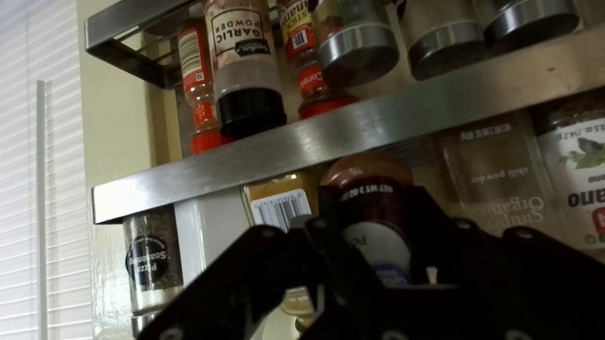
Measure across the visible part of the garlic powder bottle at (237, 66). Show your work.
Actual size ≈ 4.0 cm
Endpoints: (213, 71), (276, 60)
Apparent size = sqrt((276 - 213)^2 + (71 - 60)^2) = 64 px
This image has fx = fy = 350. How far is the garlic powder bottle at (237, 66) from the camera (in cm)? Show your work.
Distance = focal length * actual size / apparent size = 350 * 4.0 / 64 = 21.9 cm
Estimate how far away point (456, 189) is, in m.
0.161
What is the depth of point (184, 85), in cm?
25.8
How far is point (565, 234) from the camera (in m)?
0.153
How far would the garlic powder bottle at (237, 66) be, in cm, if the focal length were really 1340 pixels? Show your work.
Distance = focal length * actual size / apparent size = 1340 * 4.0 / 64 = 83.8 cm
